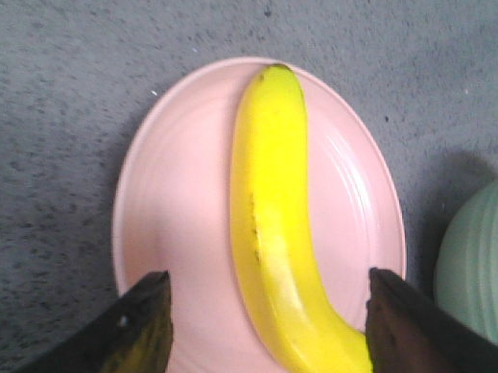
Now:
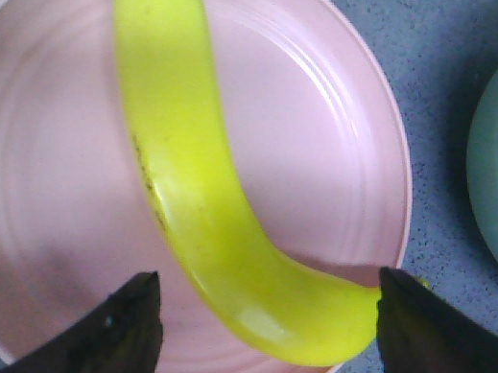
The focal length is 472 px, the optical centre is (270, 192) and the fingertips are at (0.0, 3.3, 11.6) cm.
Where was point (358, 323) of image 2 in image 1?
[363, 368]
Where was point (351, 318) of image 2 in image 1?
[360, 362]
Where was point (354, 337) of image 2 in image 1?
out of view
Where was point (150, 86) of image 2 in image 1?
[267, 162]
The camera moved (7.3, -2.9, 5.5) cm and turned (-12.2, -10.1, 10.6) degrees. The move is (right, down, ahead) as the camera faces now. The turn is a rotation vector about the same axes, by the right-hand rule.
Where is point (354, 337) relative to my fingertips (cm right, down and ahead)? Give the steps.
Same point in image 1: out of view, so can't triangulate
Estimated depth: about 19.3 cm
Right of the camera = (x - centre x) * depth / focal length = (354 - 270) * 19.3 / 472 = 3.4 cm
Down from the camera = (y - centre y) * depth / focal length = (337 - 192) * 19.3 / 472 = 5.9 cm
From the fingertips = (right, down, depth) - fingertips = (3.4, 5.9, 19.3) - (0.0, 3.3, 11.6) = (3.4, 2.6, 7.7) cm
Between the fingers? no
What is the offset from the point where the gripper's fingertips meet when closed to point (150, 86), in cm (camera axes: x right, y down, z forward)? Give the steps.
Same point in image 1: (267, 162)
Lens distortion: small
Corrected for the turn = (267, 162) rotated by (12.2, 10.1, -10.6) degrees = (337, 50)
Shift in x = 337 - 150 = 187 px
Pixels from centre = 337 - 270 = 67 px
Depth = (focal length * move right - pixels from centre * move ahead) / shift = (472 * 7.3 - 67 * 5.5) / 187 = (3445.6 - 368.5) / 187 = 3077.1 / 187 = 16.5 cm
Right of the camera = (x - centre x) * depth / focal length = (150 - 270) * 16.5 / 472 = -4.2 cm
Down from the camera = (y - centre y) * depth / focal length = (86 - 192) * 16.5 / 472 = -3.7 cm
From the fingertips = (right, down, depth) - fingertips = (-4.2, -3.7, 16.5) - (0.0, 3.3, 11.6) = (-4.2, -7.0, 4.9) cm
Between the fingers? no
